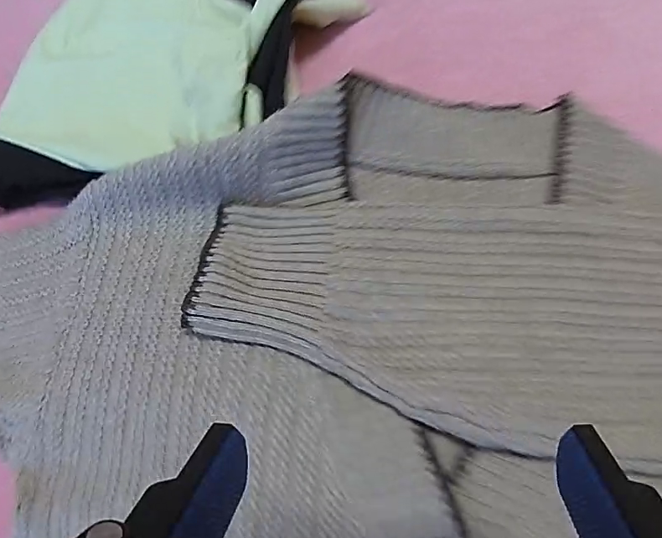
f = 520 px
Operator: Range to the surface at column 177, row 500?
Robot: Maybe 0.083 m.
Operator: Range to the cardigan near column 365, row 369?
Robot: About 0.249 m.
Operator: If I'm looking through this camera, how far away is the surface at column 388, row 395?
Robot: Its depth is about 0.241 m.
